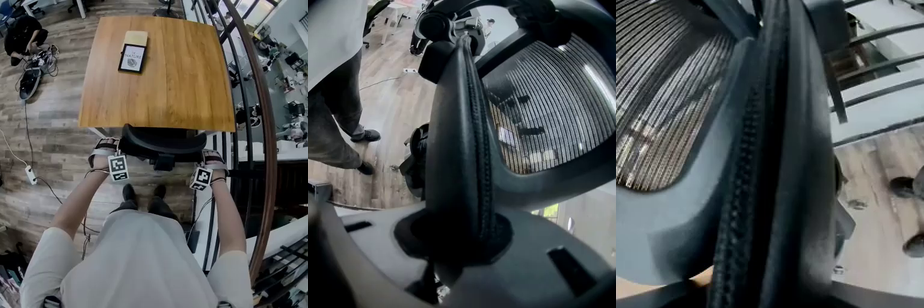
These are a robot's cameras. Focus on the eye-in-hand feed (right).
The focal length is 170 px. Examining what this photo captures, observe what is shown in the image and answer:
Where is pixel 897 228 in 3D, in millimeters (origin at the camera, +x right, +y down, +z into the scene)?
(714, 366, 739)

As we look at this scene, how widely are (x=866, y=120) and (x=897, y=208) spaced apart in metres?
0.58

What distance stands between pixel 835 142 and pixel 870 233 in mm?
647

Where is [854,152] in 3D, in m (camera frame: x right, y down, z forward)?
(0.565, -0.028, 1.082)

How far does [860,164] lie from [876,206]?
28.4cm

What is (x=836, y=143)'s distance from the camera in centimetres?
117.1

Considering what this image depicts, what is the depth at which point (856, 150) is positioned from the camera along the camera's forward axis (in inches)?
42.62

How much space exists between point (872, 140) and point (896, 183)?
329 millimetres

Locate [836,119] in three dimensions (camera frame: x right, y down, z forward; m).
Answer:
(0.459, -0.251, 1.150)

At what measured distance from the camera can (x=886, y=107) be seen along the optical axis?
3.134 ft

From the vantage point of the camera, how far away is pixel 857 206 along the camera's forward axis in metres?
0.91

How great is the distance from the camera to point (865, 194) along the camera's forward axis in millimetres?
920

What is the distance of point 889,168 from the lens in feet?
3.00

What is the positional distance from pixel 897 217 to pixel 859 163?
0.40 metres

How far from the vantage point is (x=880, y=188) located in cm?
88.9

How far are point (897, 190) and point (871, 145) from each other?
339 mm

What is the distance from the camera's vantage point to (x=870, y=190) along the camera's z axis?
913 mm

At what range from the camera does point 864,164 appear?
1011 mm
